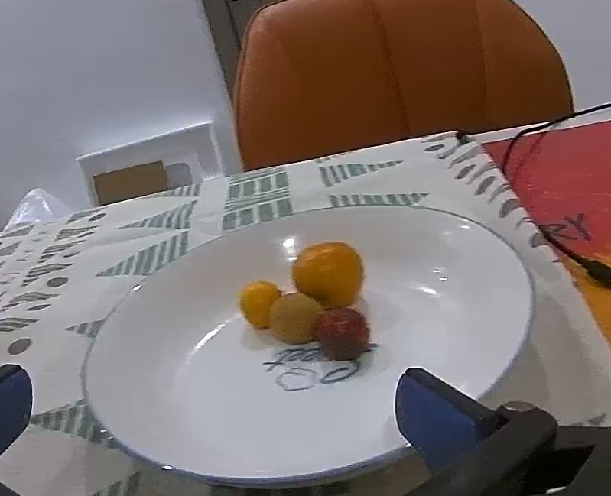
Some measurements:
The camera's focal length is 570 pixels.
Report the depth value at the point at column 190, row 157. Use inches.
69.2 in
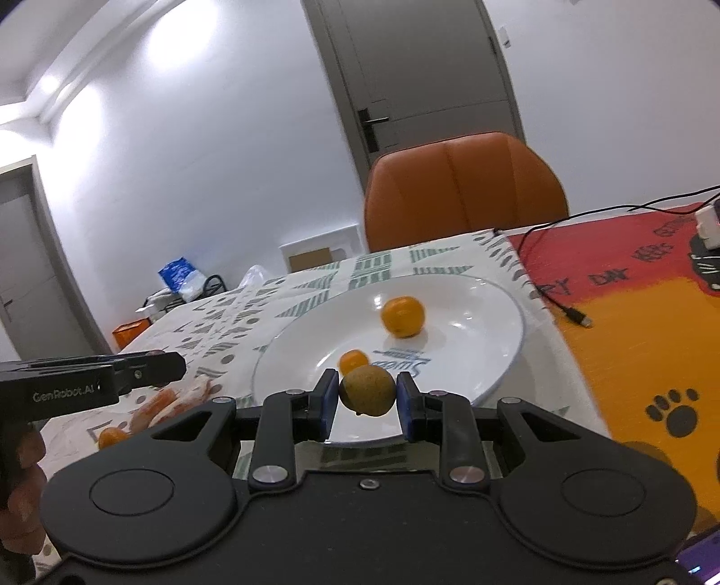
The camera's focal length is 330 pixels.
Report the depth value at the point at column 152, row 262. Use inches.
78.3 in
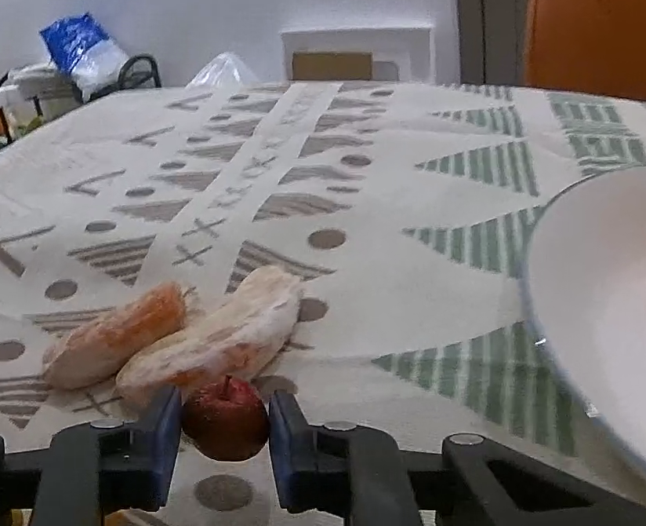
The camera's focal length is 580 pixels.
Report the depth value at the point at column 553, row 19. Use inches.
22.8 in
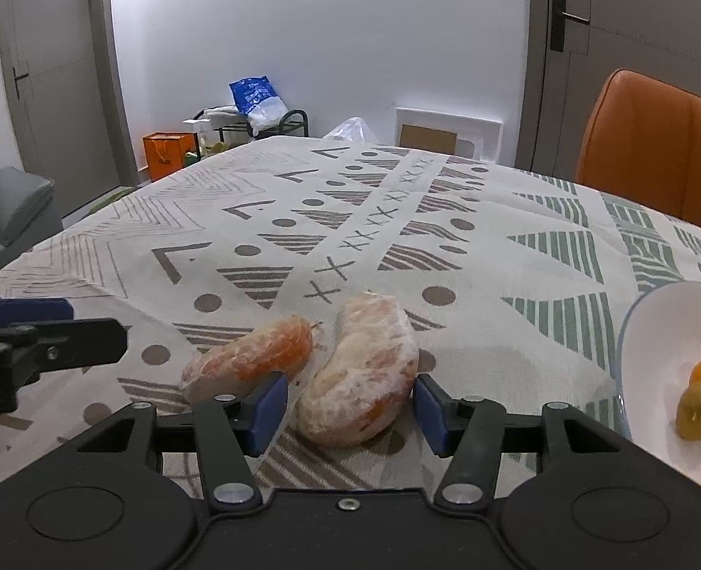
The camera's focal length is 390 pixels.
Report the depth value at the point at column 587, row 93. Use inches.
45.8 in
